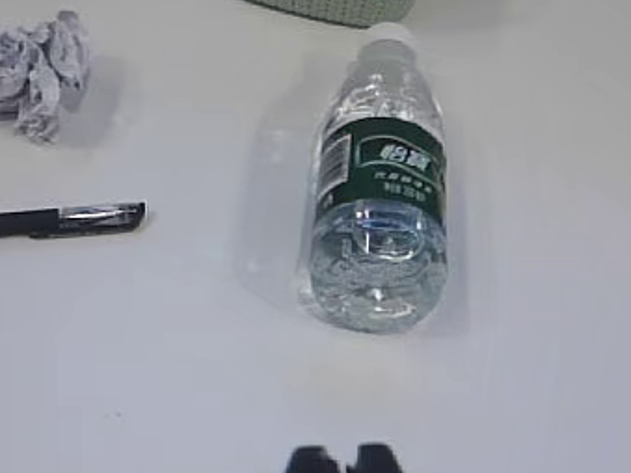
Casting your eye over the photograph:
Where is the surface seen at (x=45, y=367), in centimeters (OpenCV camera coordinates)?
(-11.1, 5.4, 37.8)

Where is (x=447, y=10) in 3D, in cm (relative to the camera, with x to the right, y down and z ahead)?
(8.4, -14.3, 58.4)

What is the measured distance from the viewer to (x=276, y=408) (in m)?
0.382

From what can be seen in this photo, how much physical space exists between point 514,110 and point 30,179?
270mm

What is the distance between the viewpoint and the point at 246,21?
54.9 centimetres

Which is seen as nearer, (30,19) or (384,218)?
(384,218)

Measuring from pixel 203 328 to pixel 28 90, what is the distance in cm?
14.9

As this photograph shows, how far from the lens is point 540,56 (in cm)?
56.6

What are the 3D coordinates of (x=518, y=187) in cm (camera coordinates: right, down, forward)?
(10.9, -2.7, 49.0)

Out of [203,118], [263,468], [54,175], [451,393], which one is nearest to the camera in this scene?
[263,468]

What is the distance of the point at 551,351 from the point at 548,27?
25.3 cm

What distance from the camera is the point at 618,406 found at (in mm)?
405

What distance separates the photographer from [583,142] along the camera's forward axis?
0.520 meters

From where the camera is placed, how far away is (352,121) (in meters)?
0.427

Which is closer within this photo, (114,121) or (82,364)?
(82,364)

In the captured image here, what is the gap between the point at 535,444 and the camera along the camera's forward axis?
0.387m

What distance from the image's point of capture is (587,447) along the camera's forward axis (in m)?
0.389

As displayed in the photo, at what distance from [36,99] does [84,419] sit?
6.47 inches

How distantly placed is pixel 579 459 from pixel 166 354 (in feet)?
0.599

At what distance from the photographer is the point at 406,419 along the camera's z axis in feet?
1.267

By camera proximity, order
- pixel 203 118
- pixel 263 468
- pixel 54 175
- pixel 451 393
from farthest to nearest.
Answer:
pixel 203 118
pixel 54 175
pixel 451 393
pixel 263 468

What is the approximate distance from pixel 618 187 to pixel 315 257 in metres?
0.204

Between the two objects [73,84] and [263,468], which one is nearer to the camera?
[263,468]
